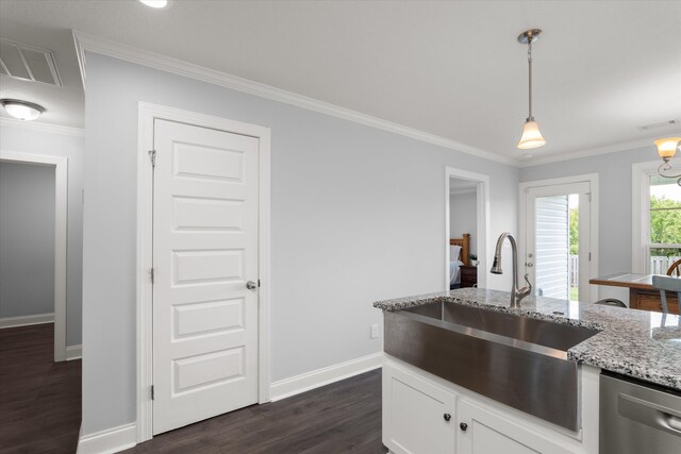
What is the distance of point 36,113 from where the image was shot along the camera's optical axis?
3102 millimetres

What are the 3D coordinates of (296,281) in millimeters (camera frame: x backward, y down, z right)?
(-2881, 475, -387)

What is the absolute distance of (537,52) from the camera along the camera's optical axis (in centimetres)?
220

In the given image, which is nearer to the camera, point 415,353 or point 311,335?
point 415,353

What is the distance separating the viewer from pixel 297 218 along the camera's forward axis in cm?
290

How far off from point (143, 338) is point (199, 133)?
1469 mm

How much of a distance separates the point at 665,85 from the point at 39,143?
19.4 feet

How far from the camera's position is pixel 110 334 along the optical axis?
2094mm

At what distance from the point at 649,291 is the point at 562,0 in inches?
91.5

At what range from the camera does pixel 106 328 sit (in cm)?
209

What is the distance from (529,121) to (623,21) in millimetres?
708

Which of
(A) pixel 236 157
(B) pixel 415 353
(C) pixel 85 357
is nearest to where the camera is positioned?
(B) pixel 415 353

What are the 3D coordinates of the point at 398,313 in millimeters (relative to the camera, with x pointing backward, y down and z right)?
(-1788, 469, 315)

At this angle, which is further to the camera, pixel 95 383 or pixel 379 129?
pixel 379 129

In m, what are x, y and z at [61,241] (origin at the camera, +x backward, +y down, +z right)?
(-3.57, 0.16, -3.03)

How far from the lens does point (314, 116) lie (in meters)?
3.06

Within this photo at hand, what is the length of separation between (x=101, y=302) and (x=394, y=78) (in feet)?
8.50

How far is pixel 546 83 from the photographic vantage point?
8.69ft

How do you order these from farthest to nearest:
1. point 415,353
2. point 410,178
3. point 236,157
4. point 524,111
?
point 410,178 > point 524,111 > point 236,157 > point 415,353

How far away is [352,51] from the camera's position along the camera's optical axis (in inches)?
87.1

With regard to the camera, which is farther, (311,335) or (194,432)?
(311,335)

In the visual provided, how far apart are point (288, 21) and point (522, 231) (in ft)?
15.8

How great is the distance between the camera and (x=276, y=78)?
2582 mm
